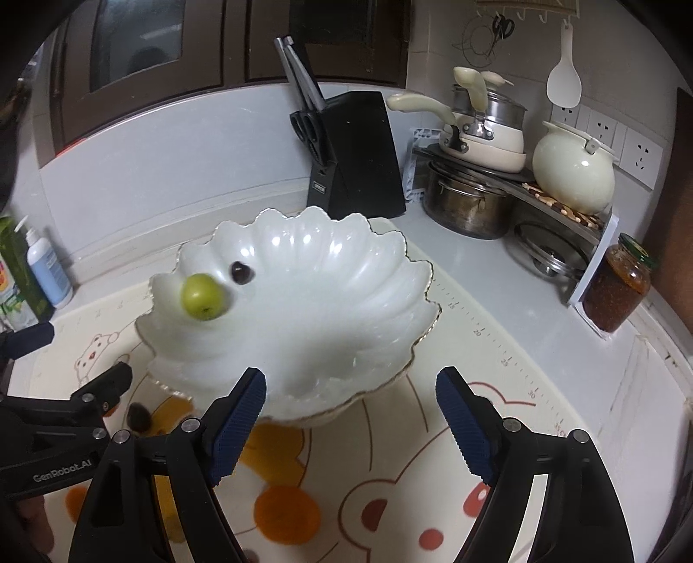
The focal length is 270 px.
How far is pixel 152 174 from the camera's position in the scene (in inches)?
12.44

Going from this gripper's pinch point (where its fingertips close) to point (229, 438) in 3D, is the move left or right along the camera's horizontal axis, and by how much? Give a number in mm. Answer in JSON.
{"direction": "left", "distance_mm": 40}

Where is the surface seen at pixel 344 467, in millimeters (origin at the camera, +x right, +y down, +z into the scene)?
(-5, 132, 178)

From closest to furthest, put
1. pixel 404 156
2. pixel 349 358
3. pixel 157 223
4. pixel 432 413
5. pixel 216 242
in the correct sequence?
pixel 432 413, pixel 349 358, pixel 216 242, pixel 157 223, pixel 404 156

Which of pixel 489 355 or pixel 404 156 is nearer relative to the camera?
pixel 489 355

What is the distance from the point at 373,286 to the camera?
12.00 inches

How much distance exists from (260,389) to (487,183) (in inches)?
17.83

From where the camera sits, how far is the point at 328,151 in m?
0.352

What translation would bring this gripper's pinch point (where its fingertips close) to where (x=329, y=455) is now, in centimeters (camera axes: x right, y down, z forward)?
(-1.8, 8.9, 5.6)

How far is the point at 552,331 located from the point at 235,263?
0.432m

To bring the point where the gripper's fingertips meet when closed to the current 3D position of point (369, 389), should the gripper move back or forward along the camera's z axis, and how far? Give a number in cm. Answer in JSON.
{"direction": "forward", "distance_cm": 3.3}

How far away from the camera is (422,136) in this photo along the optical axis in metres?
0.448

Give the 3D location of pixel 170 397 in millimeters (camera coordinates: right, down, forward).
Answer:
(-176, 97, 205)

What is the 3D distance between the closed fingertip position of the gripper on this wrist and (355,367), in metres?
0.108

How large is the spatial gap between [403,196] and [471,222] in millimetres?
135

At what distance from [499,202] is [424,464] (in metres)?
0.424

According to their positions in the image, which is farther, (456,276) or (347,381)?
(456,276)

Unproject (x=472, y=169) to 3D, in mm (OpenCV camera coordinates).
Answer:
(207, -218, 380)

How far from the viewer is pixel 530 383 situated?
232 millimetres

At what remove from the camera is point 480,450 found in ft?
0.219

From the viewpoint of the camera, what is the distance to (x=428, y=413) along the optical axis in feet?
0.703

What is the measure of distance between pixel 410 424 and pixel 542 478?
14.7 cm

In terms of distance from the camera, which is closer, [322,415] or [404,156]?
[322,415]

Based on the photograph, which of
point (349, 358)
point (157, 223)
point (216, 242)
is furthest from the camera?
point (157, 223)

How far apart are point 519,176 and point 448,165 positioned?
134mm

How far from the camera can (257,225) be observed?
0.329 meters

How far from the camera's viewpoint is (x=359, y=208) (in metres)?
0.427
